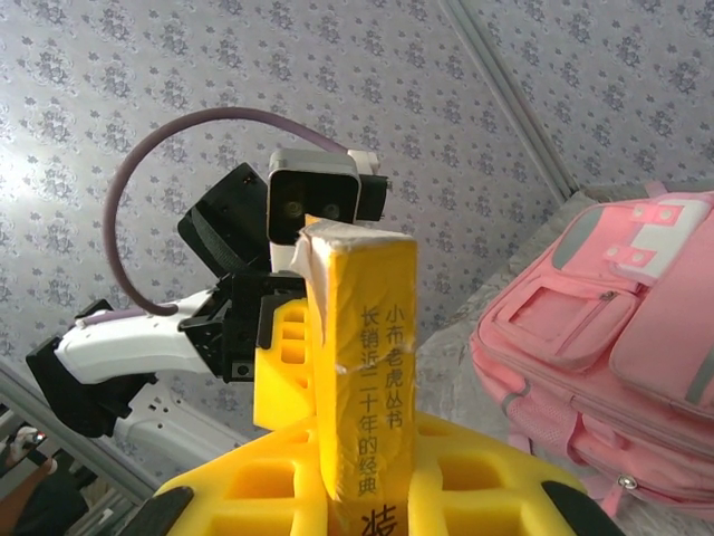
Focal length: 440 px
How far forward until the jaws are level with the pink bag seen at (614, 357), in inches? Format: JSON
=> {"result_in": 10.6}
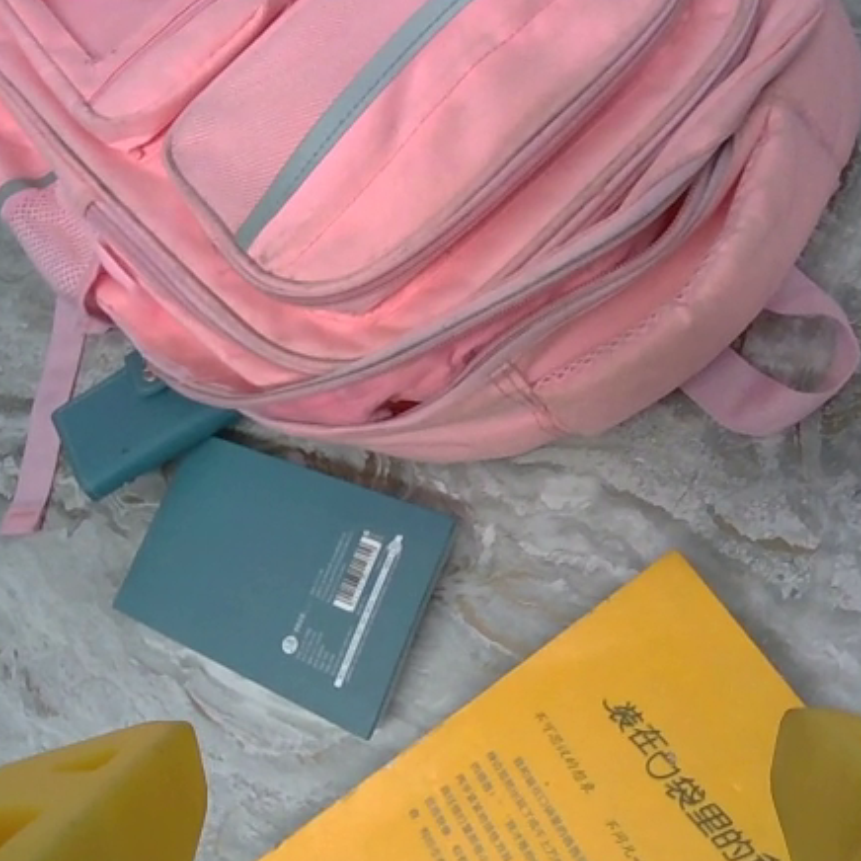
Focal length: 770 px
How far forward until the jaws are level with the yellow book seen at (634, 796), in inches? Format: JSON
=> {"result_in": 4.4}
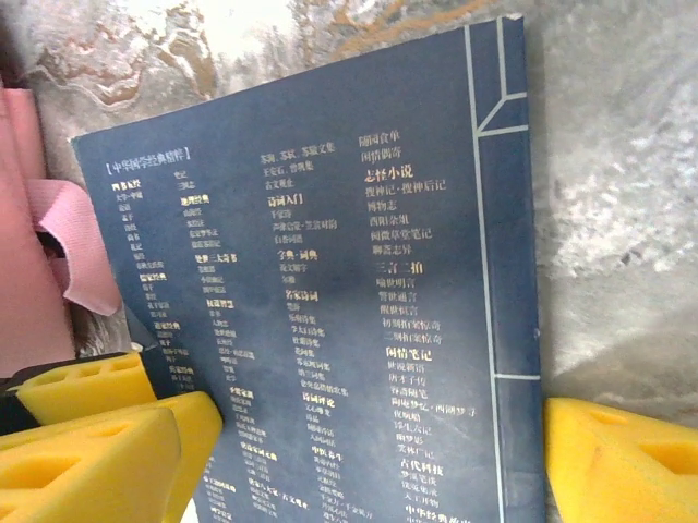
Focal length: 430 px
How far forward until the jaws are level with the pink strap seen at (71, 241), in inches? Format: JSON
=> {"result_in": 3.7}
